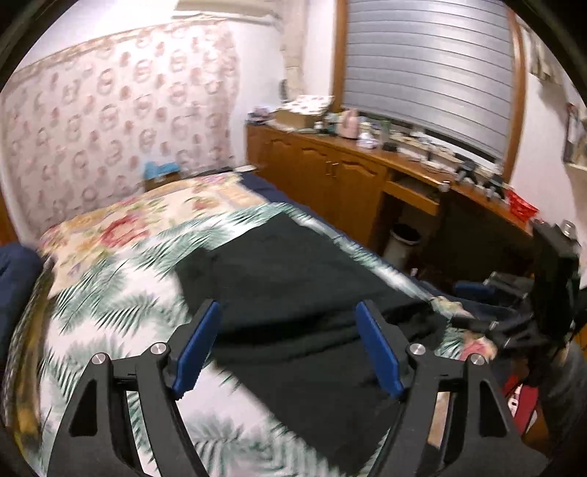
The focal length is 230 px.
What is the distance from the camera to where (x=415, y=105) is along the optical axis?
1.169m

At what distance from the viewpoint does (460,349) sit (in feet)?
0.727

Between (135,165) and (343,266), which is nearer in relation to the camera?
(343,266)

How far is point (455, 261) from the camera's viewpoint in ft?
2.364

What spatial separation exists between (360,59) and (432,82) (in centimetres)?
62.5

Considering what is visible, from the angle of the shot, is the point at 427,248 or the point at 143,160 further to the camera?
the point at 143,160

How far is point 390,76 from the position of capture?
1.181m

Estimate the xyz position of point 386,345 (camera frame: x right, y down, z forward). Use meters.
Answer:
(0.038, 0.038, 0.077)

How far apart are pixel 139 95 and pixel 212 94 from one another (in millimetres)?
644

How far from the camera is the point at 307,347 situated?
0.743ft

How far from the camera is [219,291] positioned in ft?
0.876

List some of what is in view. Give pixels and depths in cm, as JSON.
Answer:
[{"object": "bin", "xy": [402, 240], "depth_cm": 135.9}]

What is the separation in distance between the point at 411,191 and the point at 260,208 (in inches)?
37.01

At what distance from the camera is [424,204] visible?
3.318ft

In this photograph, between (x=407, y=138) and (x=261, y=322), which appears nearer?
(x=261, y=322)

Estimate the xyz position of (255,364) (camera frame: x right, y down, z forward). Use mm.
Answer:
(-33, 118, 208)

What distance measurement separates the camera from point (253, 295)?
269 millimetres

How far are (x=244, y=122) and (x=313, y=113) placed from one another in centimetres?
74.7
